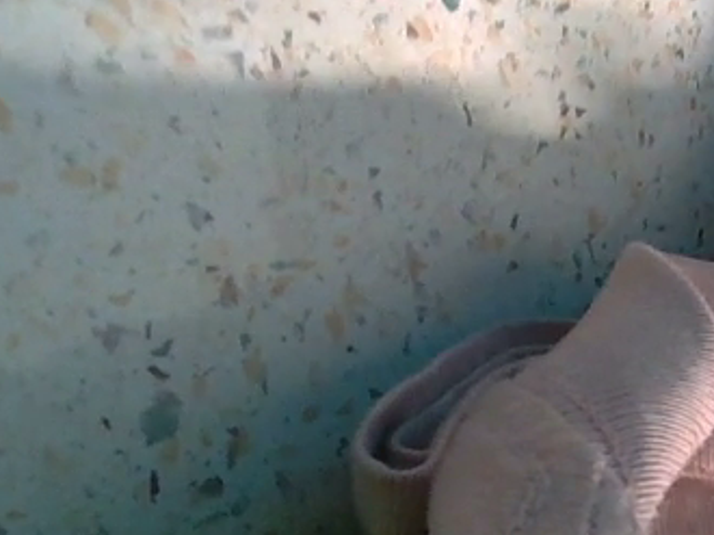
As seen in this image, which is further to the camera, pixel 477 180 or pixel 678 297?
pixel 477 180

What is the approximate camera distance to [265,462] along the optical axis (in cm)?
9.3

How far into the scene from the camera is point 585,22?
0.127 metres

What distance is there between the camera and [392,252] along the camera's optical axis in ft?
0.338

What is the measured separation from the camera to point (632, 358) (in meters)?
0.079

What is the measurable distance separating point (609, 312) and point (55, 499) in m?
0.057

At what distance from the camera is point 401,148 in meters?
0.103

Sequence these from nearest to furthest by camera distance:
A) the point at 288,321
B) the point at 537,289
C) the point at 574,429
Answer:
the point at 574,429 → the point at 288,321 → the point at 537,289

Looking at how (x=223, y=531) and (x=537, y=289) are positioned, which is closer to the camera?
(x=223, y=531)

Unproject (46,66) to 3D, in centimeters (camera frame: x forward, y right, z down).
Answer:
(7.5, -2.7, -1.7)

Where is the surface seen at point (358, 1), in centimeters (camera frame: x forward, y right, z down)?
(9.7, 0.0, -3.0)

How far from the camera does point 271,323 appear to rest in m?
0.092

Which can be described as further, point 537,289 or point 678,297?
point 537,289

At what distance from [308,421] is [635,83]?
0.081 m

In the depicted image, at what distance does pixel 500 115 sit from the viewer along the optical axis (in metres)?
0.115

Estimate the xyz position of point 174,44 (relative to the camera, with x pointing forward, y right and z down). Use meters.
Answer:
(0.082, -0.017, -0.021)

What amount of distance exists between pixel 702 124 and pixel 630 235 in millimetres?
31

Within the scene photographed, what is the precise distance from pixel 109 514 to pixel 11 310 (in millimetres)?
22

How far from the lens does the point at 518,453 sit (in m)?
0.072

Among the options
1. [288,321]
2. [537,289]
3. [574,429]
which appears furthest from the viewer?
[537,289]

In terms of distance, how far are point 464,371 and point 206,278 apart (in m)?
0.037

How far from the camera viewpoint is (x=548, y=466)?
7.0 centimetres
